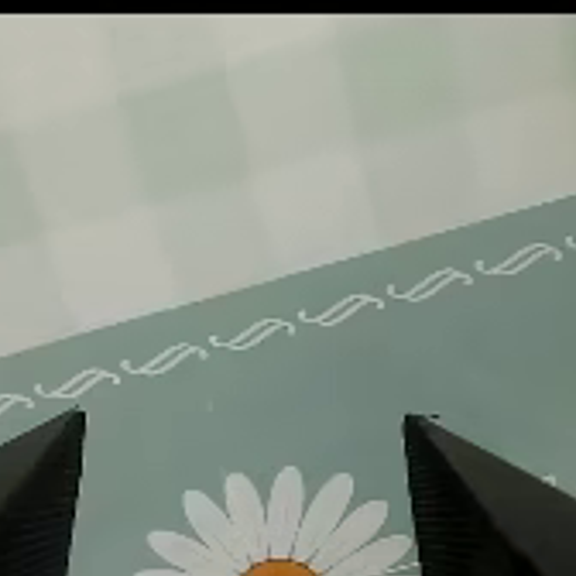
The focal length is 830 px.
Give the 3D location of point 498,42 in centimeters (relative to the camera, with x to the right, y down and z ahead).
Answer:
(7.4, -8.6, 29.6)

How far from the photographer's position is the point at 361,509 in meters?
0.331

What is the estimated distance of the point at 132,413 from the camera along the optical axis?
0.313 meters

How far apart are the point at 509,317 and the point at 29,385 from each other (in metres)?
0.185

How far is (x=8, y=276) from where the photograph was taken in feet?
0.974

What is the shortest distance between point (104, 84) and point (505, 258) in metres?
0.160

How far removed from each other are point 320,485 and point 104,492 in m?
0.085

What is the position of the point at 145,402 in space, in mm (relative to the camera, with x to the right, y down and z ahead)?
(-54, 44, 313)

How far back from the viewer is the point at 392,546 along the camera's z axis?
13.21 inches

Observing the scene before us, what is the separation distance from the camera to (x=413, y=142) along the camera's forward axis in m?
0.301

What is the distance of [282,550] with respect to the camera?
331 mm

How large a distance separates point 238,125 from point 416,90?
6.4 centimetres

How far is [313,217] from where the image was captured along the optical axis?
30.3cm

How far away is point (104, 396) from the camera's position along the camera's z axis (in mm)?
310

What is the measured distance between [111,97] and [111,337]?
8.7cm

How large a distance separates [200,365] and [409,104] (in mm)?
122

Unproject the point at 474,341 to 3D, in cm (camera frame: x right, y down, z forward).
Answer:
(7.2, 2.1, 32.0)

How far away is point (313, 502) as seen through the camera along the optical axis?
1.076 ft
